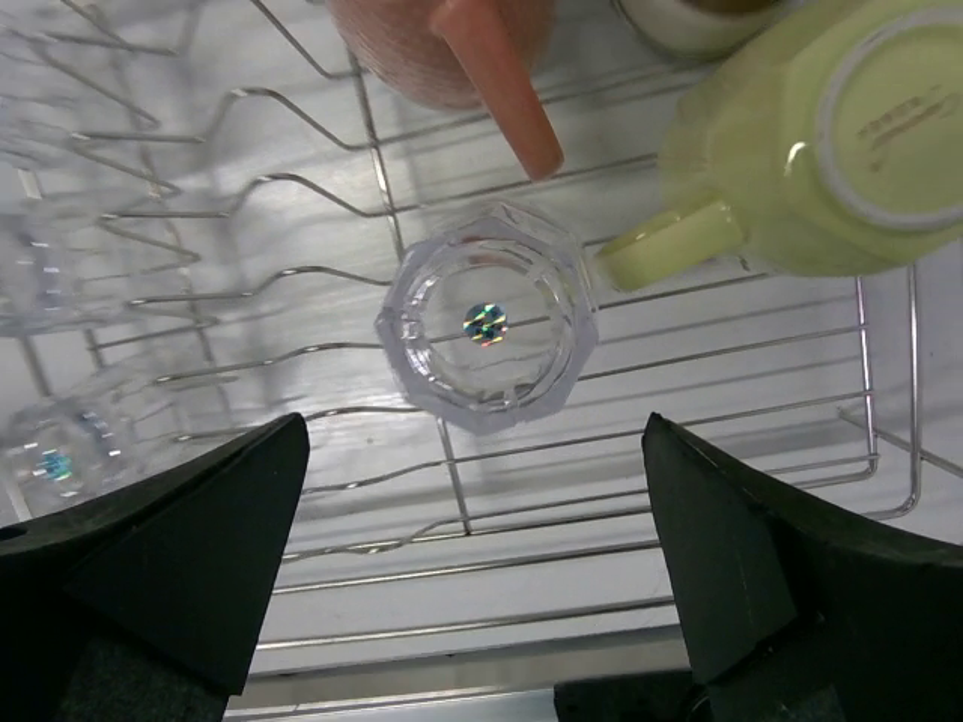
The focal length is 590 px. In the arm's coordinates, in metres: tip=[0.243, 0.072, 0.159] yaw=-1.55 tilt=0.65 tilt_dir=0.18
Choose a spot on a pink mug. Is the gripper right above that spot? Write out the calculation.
Pink mug: at (413, 48)
Spot straight below the gripper: (491, 391)
Error right in the image ≈ -0.026 m
Error up in the image ≈ 0.103 m
Image right, in the arm's axes = (cos(yaw), sin(yaw)) = (cos(-1.55), sin(-1.55)) = (0.021, -1.000)
Image up, in the arm's axes = (-sin(yaw), cos(yaw)) = (1.000, 0.021)
Move = error right · image right + error up · image up = -0.026 · (0.021, -1.000) + 0.103 · (1.000, 0.021) = (0.102, 0.028) m
New position = tip + move = (0.243, 0.072) + (0.102, 0.028) = (0.345, 0.100) m
Distance to move = √(0.102² + 0.028²) = 0.106 m
Lined up (within 0.02 m)? 0.106 ≥ 0.02, so no
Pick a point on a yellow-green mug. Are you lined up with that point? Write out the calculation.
Yellow-green mug: at (810, 161)
Spot straight below the gripper: (491, 391)
Error right in the image ≈ 0.079 m
Error up in the image ≈ 0.065 m
Image right, in the arm's axes = (cos(yaw), sin(yaw)) = (cos(-1.55), sin(-1.55)) = (0.021, -1.000)
Image up, in the arm's axes = (-sin(yaw), cos(yaw)) = (1.000, 0.021)
Move = error right · image right + error up · image up = 0.079 · (0.021, -1.000) + 0.065 · (1.000, 0.021) = (0.067, -0.078) m
New position = tip + move = (0.243, 0.072) + (0.067, -0.078) = (0.310, -0.006) m
Distance to move = √(0.067² + (-0.078)²) = 0.103 m
Lined up (within 0.02 m)? 0.103 ≥ 0.02, so no
